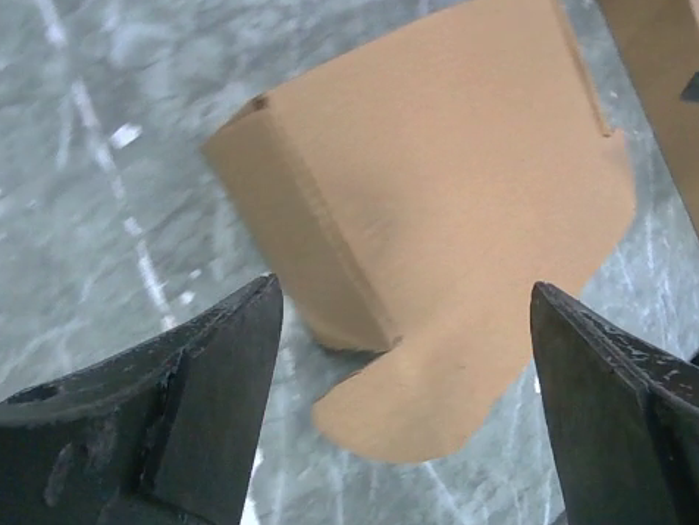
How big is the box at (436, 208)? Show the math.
True span ≈ 13.9 cm
Endpoints: (365, 46), (512, 378)
Apparent span = √((512 - 365)² + (378 - 46)²) = 363 px
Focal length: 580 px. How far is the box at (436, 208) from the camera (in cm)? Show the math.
Depth = focal length × true span / apparent span = 580 × 13.9 / 363 = 22.2 cm
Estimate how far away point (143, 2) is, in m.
0.206
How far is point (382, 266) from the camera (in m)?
0.194
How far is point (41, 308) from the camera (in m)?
0.175
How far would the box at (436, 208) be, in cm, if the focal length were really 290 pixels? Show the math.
Depth = focal length × true span / apparent span = 290 × 13.9 / 363 = 11.1 cm
